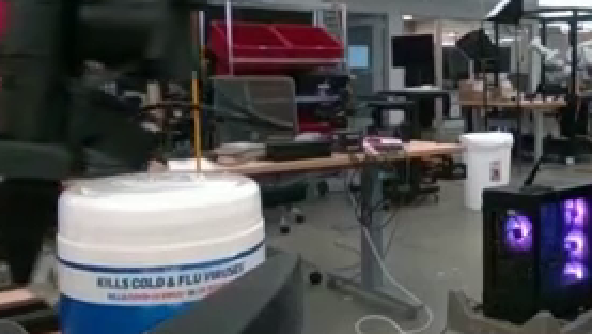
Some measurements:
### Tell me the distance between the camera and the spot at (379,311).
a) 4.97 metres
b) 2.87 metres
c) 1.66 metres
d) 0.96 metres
b

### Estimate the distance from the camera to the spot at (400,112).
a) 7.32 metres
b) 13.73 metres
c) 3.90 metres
c

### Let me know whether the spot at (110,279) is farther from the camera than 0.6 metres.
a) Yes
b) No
b

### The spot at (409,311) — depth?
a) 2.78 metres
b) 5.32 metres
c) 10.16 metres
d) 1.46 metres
a

